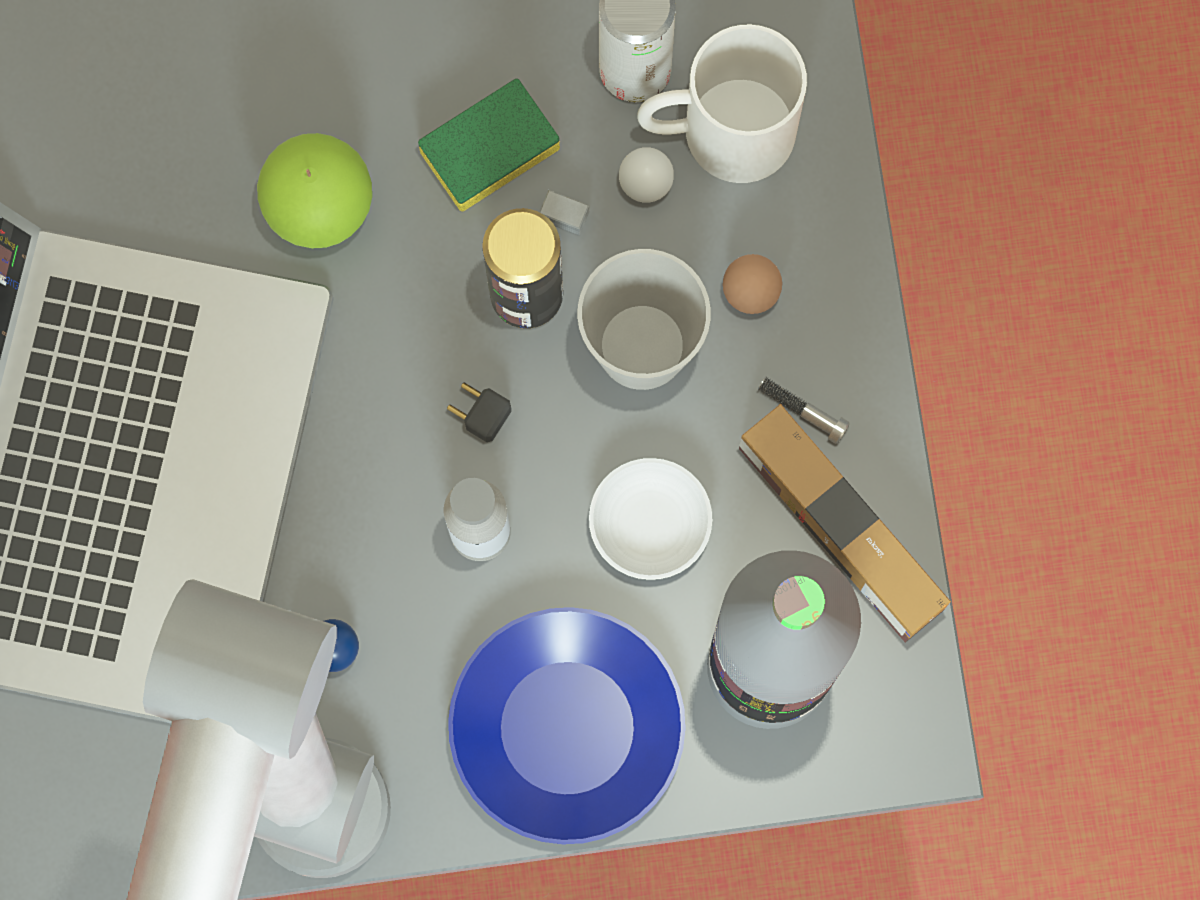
- range to the laptop at (137, 448): 2.00 m
- distance between the surface at (631, 850) and the laptop at (137, 448): 0.82 m
- the ball at (646, 174) camera distance: 2.01 m
- the can at (523, 267) z-depth: 1.90 m
- deeper of the surface at (631, 850) and the surface at (137, 520): the surface at (631, 850)
- depth reading for the surface at (751, 172): 2.02 m
